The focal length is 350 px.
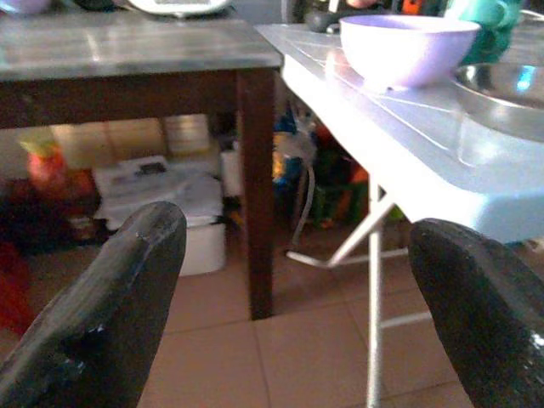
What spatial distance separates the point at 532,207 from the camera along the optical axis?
0.203m

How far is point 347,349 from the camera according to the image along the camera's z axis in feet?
2.900

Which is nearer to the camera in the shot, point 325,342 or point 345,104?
point 345,104

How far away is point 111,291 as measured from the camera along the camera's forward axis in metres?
0.060

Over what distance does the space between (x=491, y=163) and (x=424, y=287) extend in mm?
179

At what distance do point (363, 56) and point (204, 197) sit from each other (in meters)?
0.714

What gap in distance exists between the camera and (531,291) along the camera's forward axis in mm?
62

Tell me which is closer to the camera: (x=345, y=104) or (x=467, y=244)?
(x=467, y=244)

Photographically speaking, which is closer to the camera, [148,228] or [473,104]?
[148,228]

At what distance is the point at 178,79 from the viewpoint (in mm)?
527

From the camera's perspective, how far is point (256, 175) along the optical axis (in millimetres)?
673

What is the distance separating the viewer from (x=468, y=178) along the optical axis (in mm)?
213

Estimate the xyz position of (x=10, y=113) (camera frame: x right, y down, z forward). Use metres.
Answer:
(-0.388, -0.132, 0.504)

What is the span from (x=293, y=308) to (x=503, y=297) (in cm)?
96.8

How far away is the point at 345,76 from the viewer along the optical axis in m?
0.416

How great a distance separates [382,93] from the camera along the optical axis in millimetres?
360

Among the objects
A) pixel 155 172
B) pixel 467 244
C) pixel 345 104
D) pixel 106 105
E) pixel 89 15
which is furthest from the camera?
pixel 155 172

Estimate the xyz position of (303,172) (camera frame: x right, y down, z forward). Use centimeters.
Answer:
(8.4, -8.7, 99.2)

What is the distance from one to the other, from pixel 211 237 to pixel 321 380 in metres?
0.476

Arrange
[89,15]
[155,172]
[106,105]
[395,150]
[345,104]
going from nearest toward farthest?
[395,150], [345,104], [106,105], [89,15], [155,172]

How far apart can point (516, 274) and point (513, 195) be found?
16.3 cm

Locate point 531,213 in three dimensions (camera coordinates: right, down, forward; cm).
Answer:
(15.5, 0.6, 20.5)
